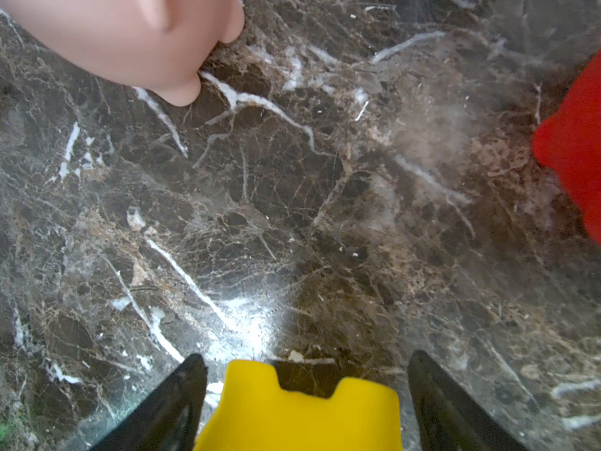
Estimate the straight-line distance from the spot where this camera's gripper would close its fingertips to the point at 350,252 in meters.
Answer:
0.071

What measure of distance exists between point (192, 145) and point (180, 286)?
88 millimetres

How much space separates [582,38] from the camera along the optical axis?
0.422 feet

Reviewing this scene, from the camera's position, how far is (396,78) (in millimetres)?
146

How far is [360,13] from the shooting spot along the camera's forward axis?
149 millimetres

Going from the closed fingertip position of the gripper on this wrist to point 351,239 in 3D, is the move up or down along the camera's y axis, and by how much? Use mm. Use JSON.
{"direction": "up", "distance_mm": 42}

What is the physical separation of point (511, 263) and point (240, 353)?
168mm

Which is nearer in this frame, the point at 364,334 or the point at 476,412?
the point at 476,412

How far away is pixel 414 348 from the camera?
0.478ft

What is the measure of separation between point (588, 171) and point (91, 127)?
10.90 inches

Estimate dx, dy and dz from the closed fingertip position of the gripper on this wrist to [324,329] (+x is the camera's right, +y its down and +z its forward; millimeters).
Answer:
(12, 9, 60)

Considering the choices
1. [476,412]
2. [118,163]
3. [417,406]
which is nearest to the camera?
[476,412]

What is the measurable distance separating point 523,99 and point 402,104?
6.3 centimetres

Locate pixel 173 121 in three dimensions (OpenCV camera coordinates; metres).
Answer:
(-0.085, -0.065, 0.172)

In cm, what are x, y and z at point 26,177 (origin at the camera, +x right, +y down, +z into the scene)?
(-20.6, -3.4, 19.5)

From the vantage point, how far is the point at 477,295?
139mm

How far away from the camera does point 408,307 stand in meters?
0.146

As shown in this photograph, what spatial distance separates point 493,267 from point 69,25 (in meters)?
0.221

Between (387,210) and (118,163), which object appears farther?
(118,163)

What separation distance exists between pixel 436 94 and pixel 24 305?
0.319m

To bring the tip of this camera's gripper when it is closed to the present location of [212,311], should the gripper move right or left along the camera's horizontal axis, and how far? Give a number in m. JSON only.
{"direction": "left", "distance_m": 0.061}

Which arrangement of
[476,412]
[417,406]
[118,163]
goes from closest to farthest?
[476,412] → [417,406] → [118,163]

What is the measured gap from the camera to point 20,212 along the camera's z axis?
196 millimetres

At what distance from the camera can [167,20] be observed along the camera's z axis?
0.105 metres

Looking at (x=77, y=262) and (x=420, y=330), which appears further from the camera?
(x=77, y=262)

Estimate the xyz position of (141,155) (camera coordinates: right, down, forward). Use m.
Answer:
(-0.109, -0.045, 0.177)

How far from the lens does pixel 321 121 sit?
0.505 ft
